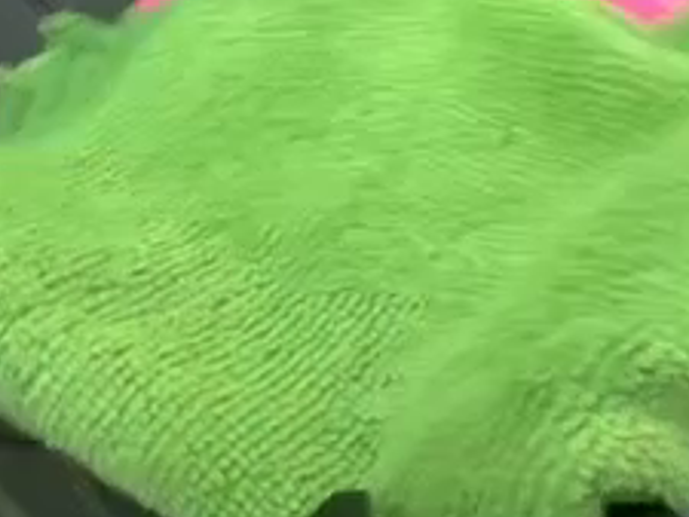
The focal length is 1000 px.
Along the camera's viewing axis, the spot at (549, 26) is 16 centimetres out.
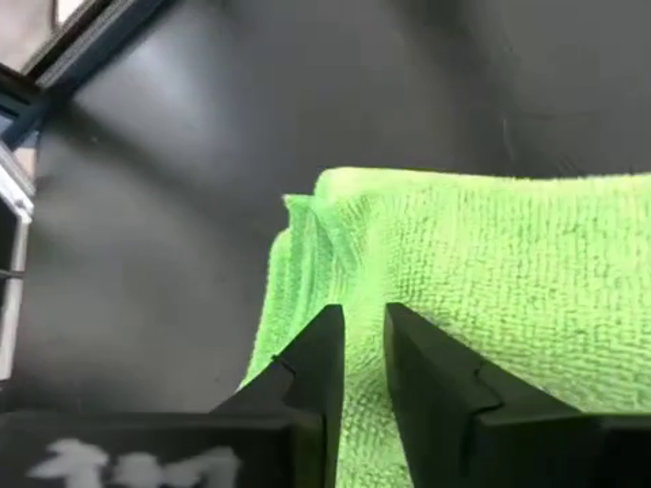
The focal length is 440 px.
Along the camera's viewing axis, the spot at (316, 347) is 8 centimetres out.
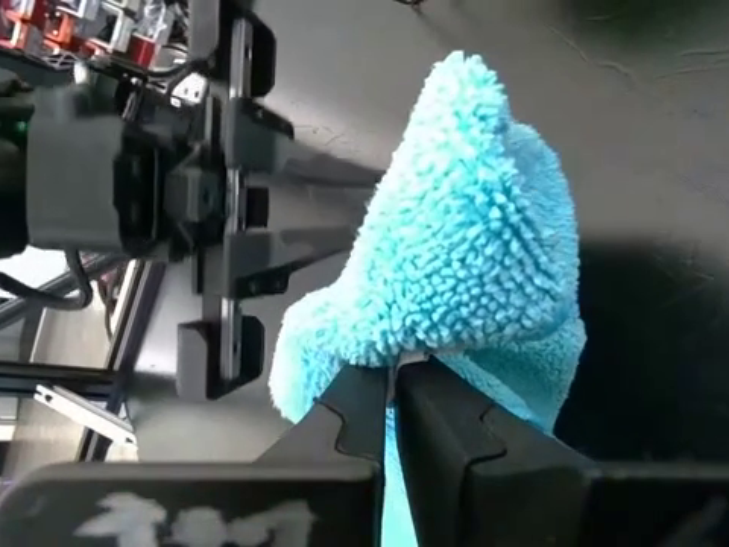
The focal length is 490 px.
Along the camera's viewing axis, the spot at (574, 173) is 21 centimetres out.
